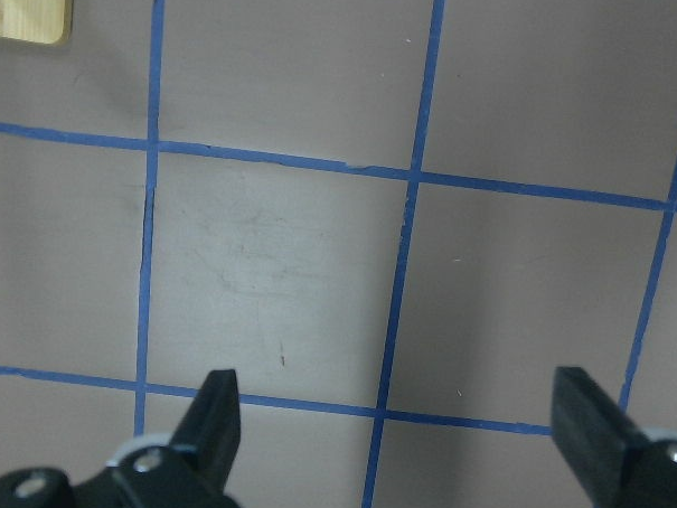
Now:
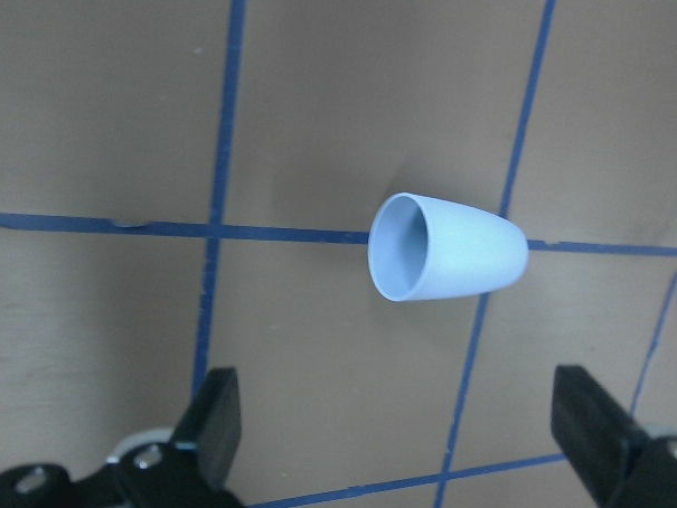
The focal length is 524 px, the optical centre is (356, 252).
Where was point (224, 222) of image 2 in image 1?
[422, 169]
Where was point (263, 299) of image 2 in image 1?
[449, 233]
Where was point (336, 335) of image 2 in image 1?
[508, 271]
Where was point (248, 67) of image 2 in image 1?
[446, 51]
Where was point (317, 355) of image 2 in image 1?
[491, 286]
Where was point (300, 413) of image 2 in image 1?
[475, 336]
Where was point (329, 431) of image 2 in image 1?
[500, 358]
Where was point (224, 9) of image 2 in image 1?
[430, 10]
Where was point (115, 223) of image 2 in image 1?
[347, 166]
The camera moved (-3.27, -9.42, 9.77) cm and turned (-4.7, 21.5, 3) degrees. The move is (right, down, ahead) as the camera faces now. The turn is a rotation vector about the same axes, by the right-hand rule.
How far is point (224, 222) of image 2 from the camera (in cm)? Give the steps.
Match in image 1: (422, 169)
Lens distortion: small
Without the rotation = (422, 169) rotated by (4.7, -21.5, -3) degrees = (216, 123)
Parallax in y = 123 − 222 = -99 px
Pixels from centre = 123 − 252 = -129 px
Depth = (focal length × move down − pixels from centre × move ahead) ÷ parallax = (524 × (-9.42) − (-129) × 9.77) ÷ (-99) = (-4936.08 − (-1260.33)) ÷ (-99) = -3675.75 ÷ (-99) = 37.1 cm
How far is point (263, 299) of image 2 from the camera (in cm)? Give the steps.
Match in image 1: (449, 233)
Lens distortion: small
Without the rotation = (449, 233) rotated by (4.7, -21.5, -3) degrees = (248, 189)
Parallax in y = 189 − 299 = -110 px
Pixels from centre = 189 − 252 = -63 px
Depth = (focal length × move down − pixels from centre × move ahead) ÷ parallax = (524 × (-9.42) − (-63) × 9.77) ÷ (-110) = (-4936.08 − (-615.51)) ÷ (-110) = -4320.57 ÷ (-110) = 39.3 cm
